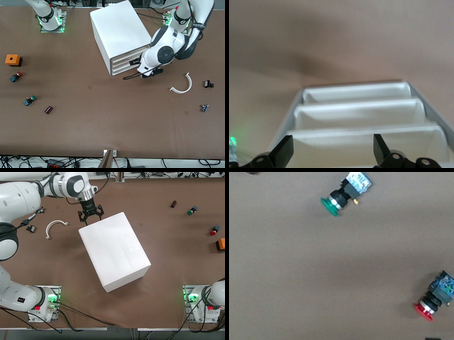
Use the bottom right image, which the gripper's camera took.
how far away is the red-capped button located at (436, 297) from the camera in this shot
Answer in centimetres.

54.1 cm

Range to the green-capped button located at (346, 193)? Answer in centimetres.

50.5 cm

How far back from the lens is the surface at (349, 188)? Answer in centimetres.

49.9 cm

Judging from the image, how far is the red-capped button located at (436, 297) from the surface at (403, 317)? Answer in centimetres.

7.0 cm

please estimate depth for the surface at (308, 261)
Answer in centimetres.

55.9 cm

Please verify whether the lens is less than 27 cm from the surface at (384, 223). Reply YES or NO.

NO

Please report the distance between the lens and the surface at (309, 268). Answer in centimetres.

56.2 cm

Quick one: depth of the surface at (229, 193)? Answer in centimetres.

53.5 cm

